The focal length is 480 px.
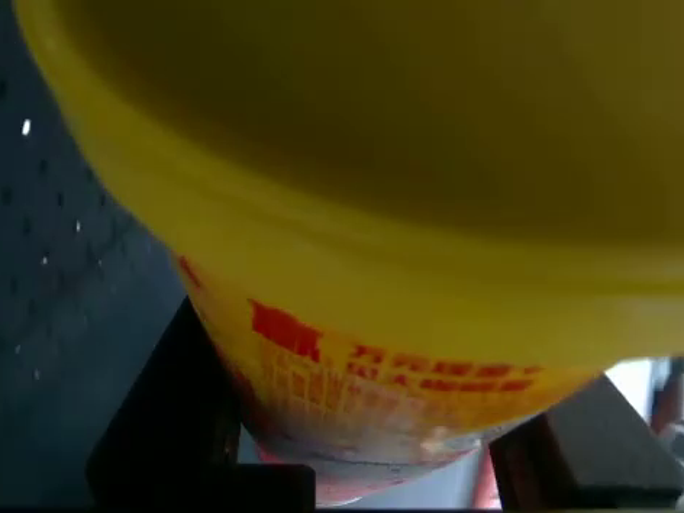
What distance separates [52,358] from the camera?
12.30 inches

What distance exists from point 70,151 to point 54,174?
0.053 ft

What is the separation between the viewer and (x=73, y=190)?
27.7 centimetres

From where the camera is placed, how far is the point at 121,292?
356 mm

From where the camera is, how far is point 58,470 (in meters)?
0.283

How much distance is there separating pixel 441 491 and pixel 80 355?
0.261m

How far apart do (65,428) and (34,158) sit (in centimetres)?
17.3

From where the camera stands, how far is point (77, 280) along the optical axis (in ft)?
1.021

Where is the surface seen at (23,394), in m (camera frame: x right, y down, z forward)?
(-0.208, 0.091, 0.296)

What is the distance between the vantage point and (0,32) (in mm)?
202

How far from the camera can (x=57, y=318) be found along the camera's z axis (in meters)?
0.304

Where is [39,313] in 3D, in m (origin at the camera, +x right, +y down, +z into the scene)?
(-0.192, 0.036, 0.290)

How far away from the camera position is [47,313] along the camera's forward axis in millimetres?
295

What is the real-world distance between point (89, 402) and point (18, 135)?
177 millimetres

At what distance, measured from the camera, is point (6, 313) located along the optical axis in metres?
0.265

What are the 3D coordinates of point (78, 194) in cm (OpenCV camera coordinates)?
(-16.0, -3.8, 28.1)

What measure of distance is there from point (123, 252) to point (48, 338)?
7.9 cm

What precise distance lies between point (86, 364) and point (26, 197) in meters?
0.131
